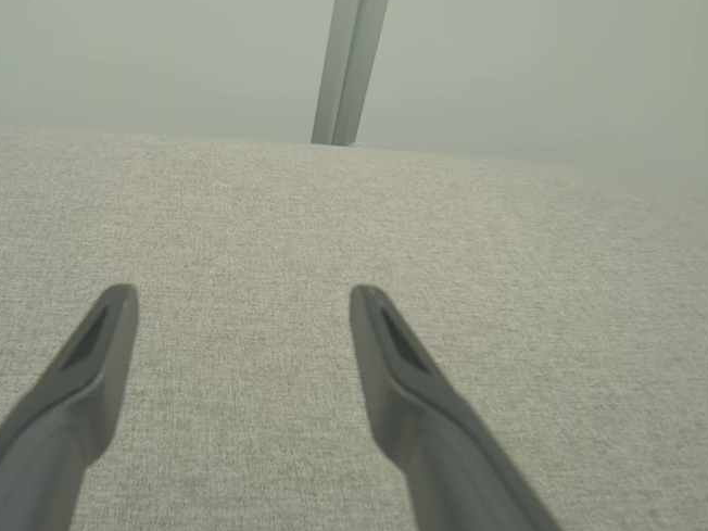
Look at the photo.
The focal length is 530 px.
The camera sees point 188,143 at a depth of 41.8 centimeters.
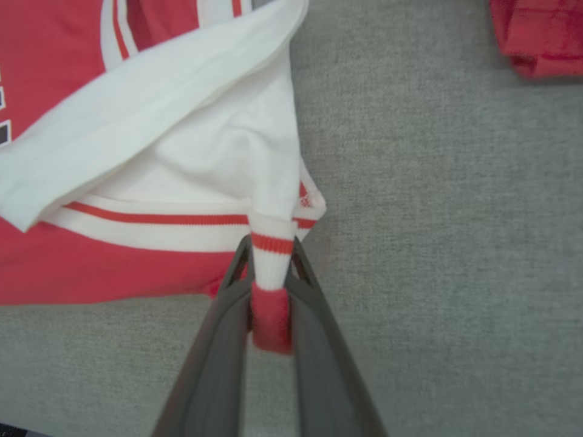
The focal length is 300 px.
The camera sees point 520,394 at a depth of 11.0 centimeters.
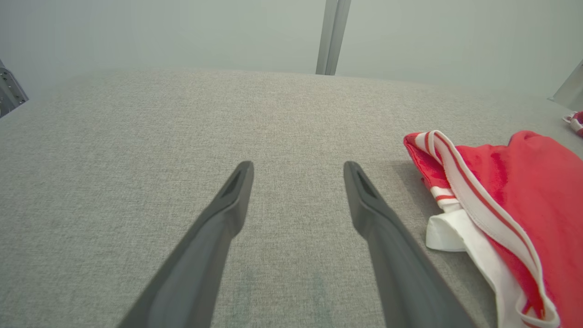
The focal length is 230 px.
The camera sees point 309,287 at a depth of 15.5 centimeters.
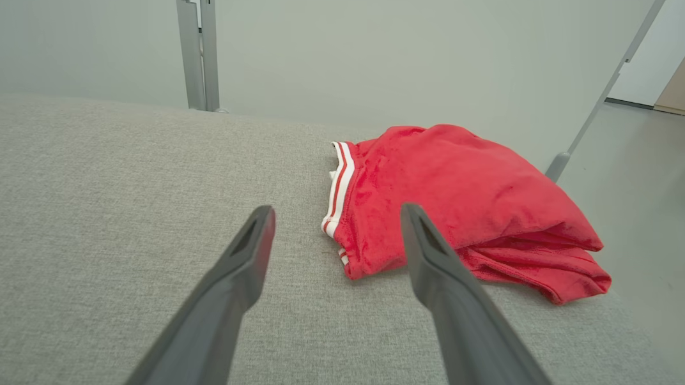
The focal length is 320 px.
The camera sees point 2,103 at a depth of 35.7 centimeters.
